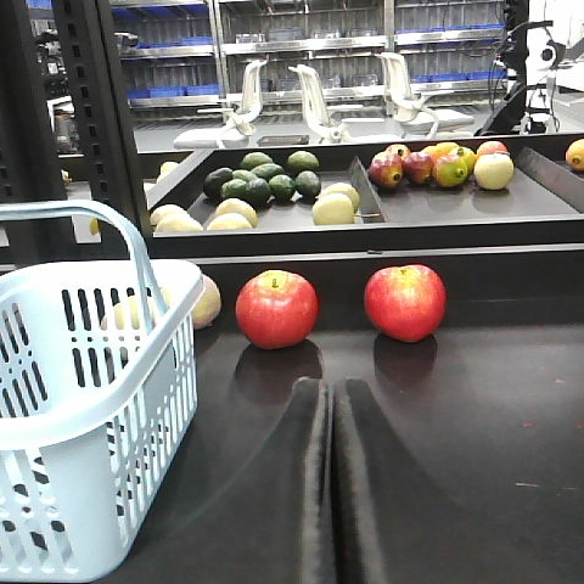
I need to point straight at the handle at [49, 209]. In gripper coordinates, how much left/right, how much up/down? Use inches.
In the gripper frame, pointing the fingers straight at the handle at [49, 209] calls for a shift of 7.4 inches to the left and 1.4 inches down.
